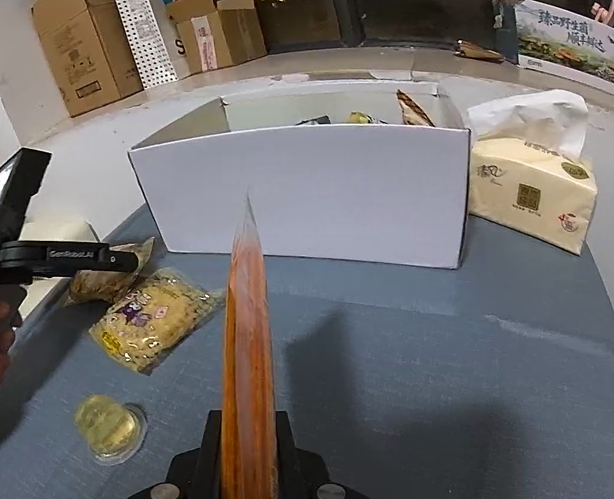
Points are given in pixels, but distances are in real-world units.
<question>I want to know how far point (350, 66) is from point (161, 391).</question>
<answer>The estimated distance from point (161, 391) to point (350, 66) is 500 mm.</answer>
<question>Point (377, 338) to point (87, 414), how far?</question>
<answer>distance from point (377, 338) to point (87, 414) is roughly 200 mm</answer>
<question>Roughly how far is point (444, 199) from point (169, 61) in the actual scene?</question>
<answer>A straight line from point (444, 199) to point (169, 61) would be 794 mm long.</answer>
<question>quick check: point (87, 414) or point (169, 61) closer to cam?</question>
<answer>Of point (87, 414) and point (169, 61), the camera is closer to point (87, 414).</answer>
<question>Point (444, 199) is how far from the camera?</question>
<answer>The range from the camera to point (444, 199) is 256 mm.</answer>
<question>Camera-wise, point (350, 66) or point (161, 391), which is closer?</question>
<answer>Comparing point (350, 66) and point (161, 391), the smaller distance from the camera belongs to point (161, 391).</answer>
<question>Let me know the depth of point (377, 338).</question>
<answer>Relative to the camera, point (377, 338) sits at a depth of 241 mm.</answer>
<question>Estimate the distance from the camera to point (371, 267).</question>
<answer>Point (371, 267) sits 304 mm from the camera.</answer>
